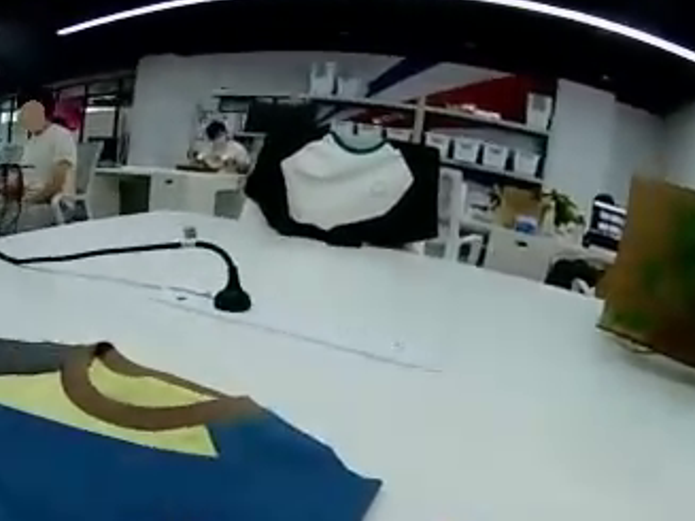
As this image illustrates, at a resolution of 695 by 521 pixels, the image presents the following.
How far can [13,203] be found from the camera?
5.718ft

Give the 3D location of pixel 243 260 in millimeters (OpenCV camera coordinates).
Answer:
(-152, -2, 647)

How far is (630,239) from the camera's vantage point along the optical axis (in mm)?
597

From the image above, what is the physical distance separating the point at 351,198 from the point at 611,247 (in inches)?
94.44

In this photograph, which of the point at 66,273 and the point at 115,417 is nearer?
the point at 115,417

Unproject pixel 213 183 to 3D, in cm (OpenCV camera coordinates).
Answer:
(-109.2, -65.7, 357.9)

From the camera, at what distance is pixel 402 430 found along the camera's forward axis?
0.260 m

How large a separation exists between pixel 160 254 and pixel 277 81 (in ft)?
17.683

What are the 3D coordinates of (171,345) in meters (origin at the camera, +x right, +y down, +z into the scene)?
(-0.137, 0.064, 0.326)

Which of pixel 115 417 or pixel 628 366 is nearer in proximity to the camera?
pixel 115 417

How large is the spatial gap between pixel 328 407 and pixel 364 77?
548.3 centimetres

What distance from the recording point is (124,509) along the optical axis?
0.148 m

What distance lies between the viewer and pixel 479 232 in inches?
107.61

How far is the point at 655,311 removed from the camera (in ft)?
1.830

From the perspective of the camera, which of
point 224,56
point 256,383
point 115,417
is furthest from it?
point 224,56

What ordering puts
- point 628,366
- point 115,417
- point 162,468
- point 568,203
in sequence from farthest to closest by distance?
1. point 568,203
2. point 628,366
3. point 115,417
4. point 162,468

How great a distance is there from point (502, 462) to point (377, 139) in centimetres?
96.0

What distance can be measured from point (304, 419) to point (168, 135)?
6409 mm

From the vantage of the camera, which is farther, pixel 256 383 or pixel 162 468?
pixel 256 383

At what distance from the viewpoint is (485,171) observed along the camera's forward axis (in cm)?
463.9

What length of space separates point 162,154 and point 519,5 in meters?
4.933

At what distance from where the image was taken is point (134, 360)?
0.289 meters

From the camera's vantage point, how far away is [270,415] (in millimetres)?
243
